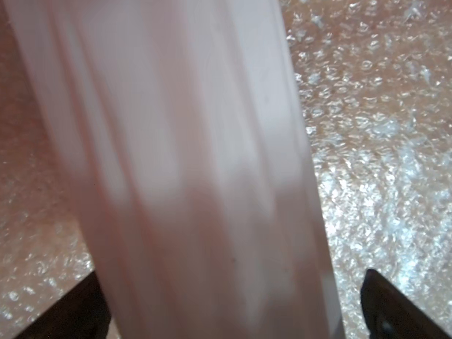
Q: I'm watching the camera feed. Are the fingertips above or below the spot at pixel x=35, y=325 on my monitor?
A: above
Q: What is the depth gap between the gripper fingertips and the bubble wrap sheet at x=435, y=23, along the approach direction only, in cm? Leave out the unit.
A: 8.5
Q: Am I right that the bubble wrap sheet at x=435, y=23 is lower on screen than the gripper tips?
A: no
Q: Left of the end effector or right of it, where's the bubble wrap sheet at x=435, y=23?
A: right
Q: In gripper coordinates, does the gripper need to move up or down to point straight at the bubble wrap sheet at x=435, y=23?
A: up
